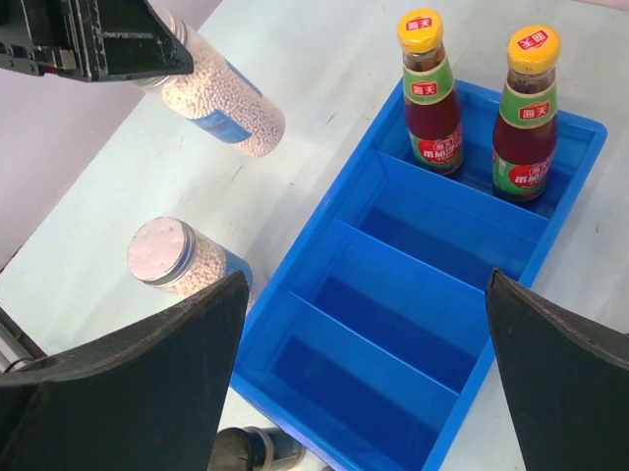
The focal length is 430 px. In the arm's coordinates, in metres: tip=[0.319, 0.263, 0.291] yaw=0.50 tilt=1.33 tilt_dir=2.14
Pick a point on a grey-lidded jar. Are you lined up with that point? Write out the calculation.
Grey-lidded jar: at (210, 95)
Where the gripper would land if it went straight down: (444, 371)
Offset right in the image: about -0.145 m
Offset up in the image: about 0.187 m
Image right, in the arm's axes = (cos(yaw), sin(yaw)) = (cos(0.50), sin(0.50)) = (0.878, 0.479)
Image up, in the arm's axes = (-sin(yaw), cos(yaw)) = (-0.479, 0.878)
Move = offset right * image right + offset up * image up = -0.145 * (0.878, 0.479) + 0.187 * (-0.479, 0.878) = (-0.217, 0.095) m
Goal = tip + move = (0.319, 0.263) + (-0.217, 0.095) = (0.102, 0.358) m
Length of the move = sqrt((-0.217)^2 + 0.095^2) = 0.237 m
Lined up (within 0.02 m)? 0.237 >= 0.02, so no
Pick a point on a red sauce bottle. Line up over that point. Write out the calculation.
Red sauce bottle: at (430, 95)
Where the gripper would land if it went straight down: (444, 371)
Offset right in the image: about 0.018 m (as if seen from straight overhead; perspective puts the point's pixel left of the landing spot)
Offset up in the image: about 0.199 m
Image right, in the arm's axes = (cos(yaw), sin(yaw)) = (cos(0.50), sin(0.50)) = (0.878, 0.479)
Image up, in the arm's axes = (-sin(yaw), cos(yaw)) = (-0.479, 0.878)
Move = offset right * image right + offset up * image up = 0.018 * (0.878, 0.479) + 0.199 * (-0.479, 0.878) = (-0.080, 0.183) m
Goal = tip + move = (0.319, 0.263) + (-0.080, 0.183) = (0.239, 0.446) m
Length of the move = sqrt((-0.080)^2 + 0.183^2) = 0.200 m
Lined up to begin with (within 0.02 m)? 0.200 >= 0.02, so no
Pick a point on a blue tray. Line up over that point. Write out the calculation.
Blue tray: at (314, 377)
Where the gripper would land if it went straight down: (444, 371)
Offset right in the image: about -0.128 m
Offset up in the image: about -0.002 m
Image right, in the arm's axes = (cos(yaw), sin(yaw)) = (cos(0.50), sin(0.50)) = (0.878, 0.479)
Image up, in the arm's axes = (-sin(yaw), cos(yaw)) = (-0.479, 0.878)
Move = offset right * image right + offset up * image up = -0.128 * (0.878, 0.479) + (-0.002) * (-0.479, 0.878) = (-0.111, -0.063) m
Goal = tip + move = (0.319, 0.263) + (-0.111, -0.063) = (0.208, 0.200) m
Length of the move = sqrt((-0.111)^2 + (-0.063)^2) = 0.128 m
Lined up to begin with (within 0.02 m)? 0.128 >= 0.02, so no
